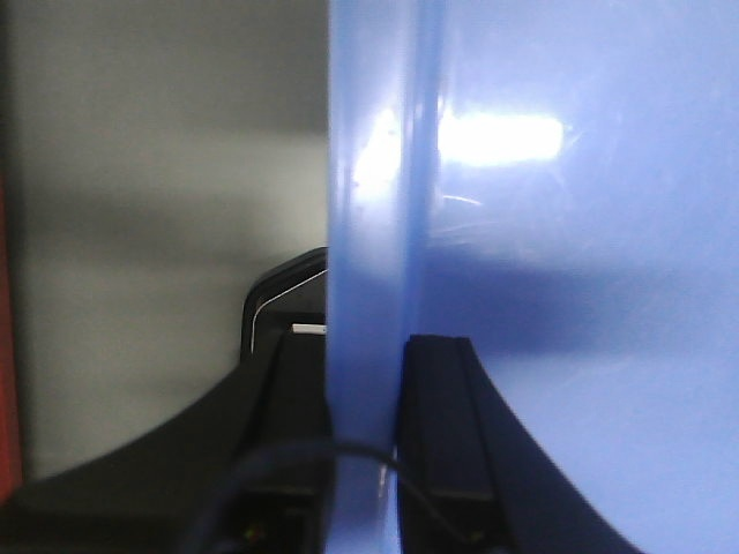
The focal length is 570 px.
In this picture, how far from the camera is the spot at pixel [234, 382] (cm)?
9 cm

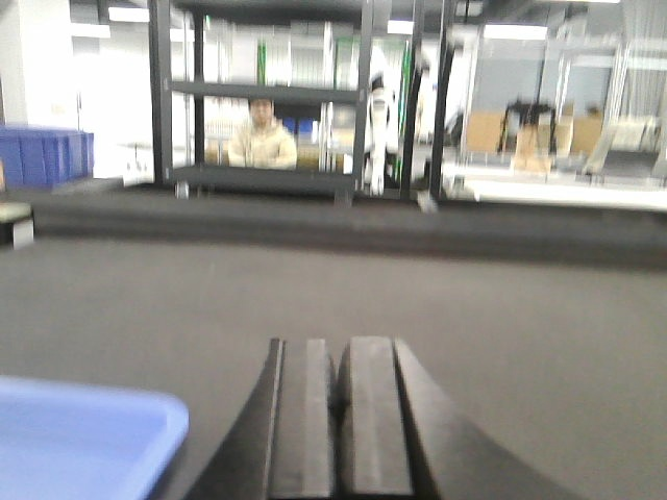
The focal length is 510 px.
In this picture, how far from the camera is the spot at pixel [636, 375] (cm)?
53 cm

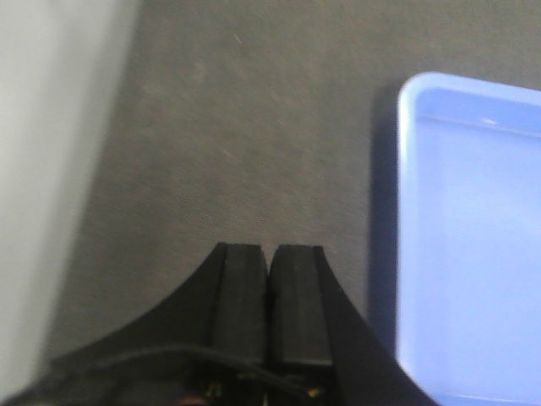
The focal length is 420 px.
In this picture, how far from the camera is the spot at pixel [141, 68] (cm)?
39 cm

